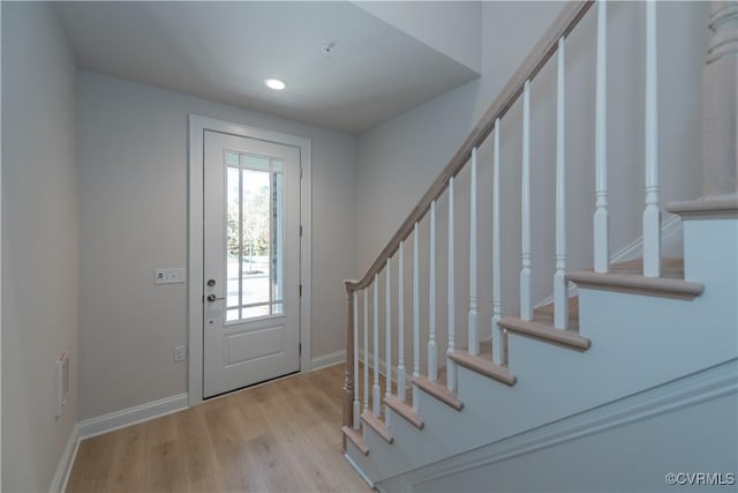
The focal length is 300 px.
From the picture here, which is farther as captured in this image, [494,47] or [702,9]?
[494,47]

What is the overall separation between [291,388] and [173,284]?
4.31 feet

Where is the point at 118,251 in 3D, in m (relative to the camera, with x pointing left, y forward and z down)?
(1.76, 2.11, 0.03)

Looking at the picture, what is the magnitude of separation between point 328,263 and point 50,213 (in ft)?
6.82

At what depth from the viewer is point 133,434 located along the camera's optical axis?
2055 mm

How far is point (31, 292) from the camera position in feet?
4.00

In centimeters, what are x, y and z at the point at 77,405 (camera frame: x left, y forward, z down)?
(193, 199, 105)

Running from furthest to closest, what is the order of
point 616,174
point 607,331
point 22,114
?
point 616,174
point 22,114
point 607,331

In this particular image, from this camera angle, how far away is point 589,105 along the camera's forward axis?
5.08 feet

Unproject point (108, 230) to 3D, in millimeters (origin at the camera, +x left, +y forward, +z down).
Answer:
(1803, 2084, -112)

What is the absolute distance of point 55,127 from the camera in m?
1.52

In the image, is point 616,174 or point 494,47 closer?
point 616,174

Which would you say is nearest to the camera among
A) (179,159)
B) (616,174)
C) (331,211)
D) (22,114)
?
(22,114)

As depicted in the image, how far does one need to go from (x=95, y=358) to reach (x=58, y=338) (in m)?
0.62

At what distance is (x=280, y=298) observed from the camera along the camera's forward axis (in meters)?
2.86

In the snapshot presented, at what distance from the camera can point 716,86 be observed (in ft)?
2.21

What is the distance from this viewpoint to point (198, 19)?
1.55 meters

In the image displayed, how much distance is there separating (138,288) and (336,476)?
1.86 m

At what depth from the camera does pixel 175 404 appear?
91.4 inches

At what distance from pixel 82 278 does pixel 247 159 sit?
4.71 feet

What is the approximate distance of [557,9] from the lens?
5.55 feet

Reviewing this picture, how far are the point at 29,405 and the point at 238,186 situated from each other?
5.99 ft

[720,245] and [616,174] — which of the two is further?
[616,174]
